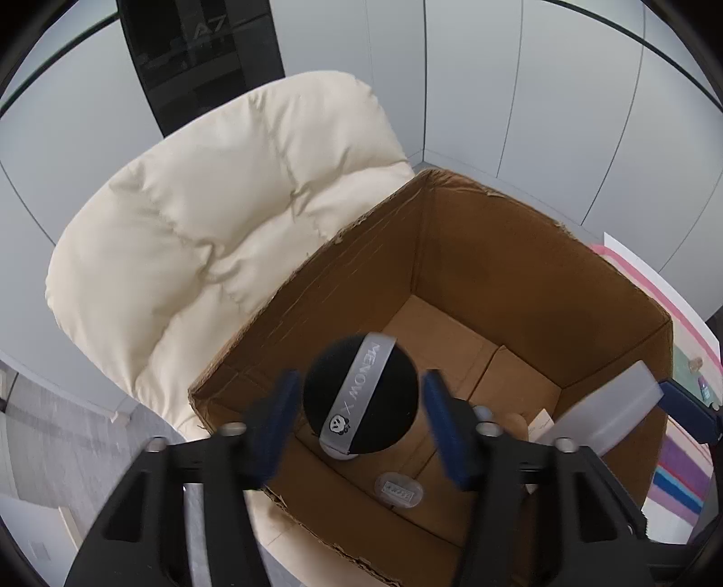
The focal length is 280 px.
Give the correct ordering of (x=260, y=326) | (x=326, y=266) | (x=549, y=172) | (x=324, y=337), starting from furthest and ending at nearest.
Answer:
1. (x=549, y=172)
2. (x=324, y=337)
3. (x=326, y=266)
4. (x=260, y=326)

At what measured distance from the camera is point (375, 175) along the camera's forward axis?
0.370m

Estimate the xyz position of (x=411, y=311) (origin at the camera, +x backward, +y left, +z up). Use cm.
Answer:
(-40.3, -7.7, -1.0)

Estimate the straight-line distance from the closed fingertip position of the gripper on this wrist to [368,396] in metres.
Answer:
0.020

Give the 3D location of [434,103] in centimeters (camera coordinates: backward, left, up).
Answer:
(-104.7, -36.4, 97.3)

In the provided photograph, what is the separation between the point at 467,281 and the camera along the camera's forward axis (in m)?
0.317

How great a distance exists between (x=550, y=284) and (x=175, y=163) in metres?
0.420

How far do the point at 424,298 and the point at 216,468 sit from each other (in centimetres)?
37.4

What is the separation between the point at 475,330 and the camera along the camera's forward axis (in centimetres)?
37.6

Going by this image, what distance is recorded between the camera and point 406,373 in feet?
0.389

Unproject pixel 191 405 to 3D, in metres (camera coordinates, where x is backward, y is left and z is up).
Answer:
(-0.131, 0.096, -0.057)

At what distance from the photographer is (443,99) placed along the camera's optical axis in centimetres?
99.9

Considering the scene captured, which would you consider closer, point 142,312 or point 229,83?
point 142,312

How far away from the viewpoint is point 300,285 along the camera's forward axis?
189 mm

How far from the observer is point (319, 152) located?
1.075 feet

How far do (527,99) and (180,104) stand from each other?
3.902 ft

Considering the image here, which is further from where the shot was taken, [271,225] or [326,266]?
[271,225]

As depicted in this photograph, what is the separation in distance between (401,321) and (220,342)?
24.6 centimetres

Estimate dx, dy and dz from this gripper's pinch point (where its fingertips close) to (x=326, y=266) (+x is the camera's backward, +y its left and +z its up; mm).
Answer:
(-74, 24, 64)

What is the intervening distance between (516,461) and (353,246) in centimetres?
19.0

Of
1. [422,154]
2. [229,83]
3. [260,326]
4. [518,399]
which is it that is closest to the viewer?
[260,326]

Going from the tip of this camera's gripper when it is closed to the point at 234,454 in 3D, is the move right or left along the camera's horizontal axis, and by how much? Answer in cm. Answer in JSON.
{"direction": "left", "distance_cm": 3.6}

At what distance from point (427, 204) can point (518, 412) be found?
29.1cm

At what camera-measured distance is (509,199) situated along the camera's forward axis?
0.206m

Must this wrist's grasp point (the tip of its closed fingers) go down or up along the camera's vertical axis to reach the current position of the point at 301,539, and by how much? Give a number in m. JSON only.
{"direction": "down", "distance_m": 0.168}

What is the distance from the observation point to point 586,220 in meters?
0.894
